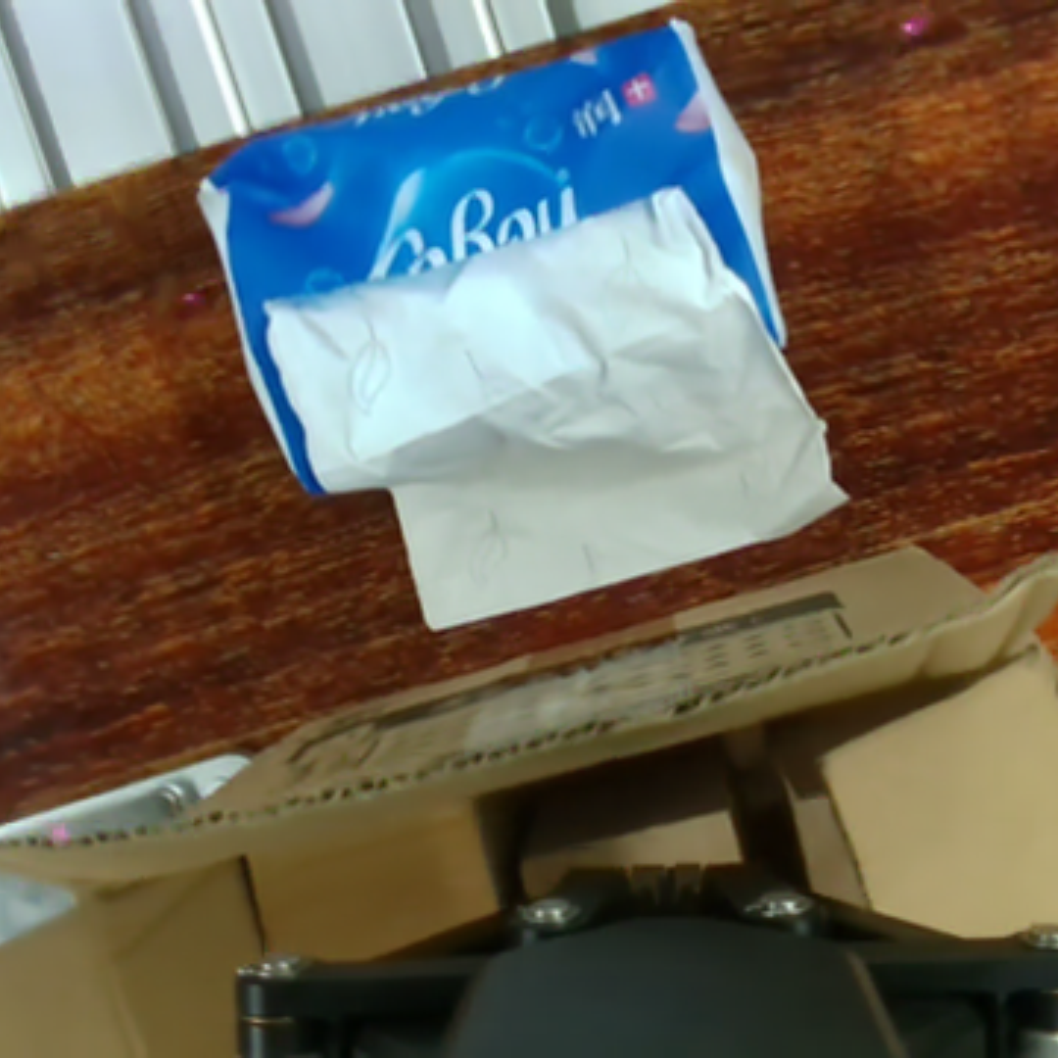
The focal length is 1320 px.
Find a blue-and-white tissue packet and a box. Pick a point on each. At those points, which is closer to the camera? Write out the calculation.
Blue-and-white tissue packet: at (492, 239), depth ≈ 35.5 cm
Box: at (889, 674), depth ≈ 25.4 cm
Comparison: 25.4 < 35.5
Closer to the camera: box
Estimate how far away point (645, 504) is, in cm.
41.3
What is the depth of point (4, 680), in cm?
42.1
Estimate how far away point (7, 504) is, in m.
0.416
